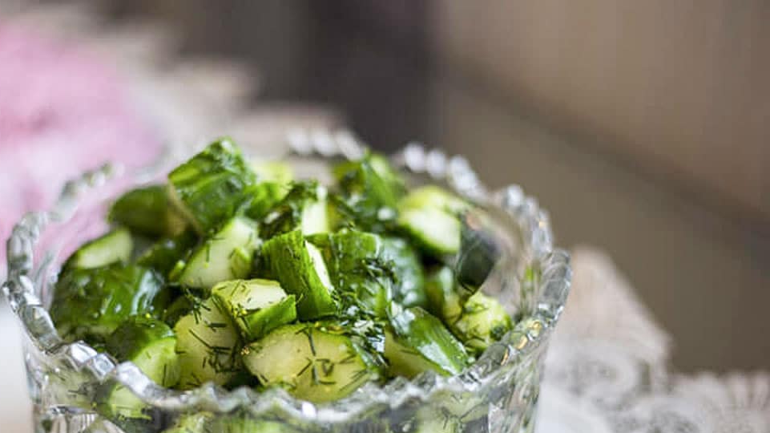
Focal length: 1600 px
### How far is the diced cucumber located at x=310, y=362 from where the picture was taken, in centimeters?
45.7 cm.

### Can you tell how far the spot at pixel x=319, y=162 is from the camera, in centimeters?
61.1 cm.

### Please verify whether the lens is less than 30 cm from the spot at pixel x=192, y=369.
No.

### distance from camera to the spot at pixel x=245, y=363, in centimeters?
46.6 cm.

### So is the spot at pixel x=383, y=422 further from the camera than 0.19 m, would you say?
Yes.

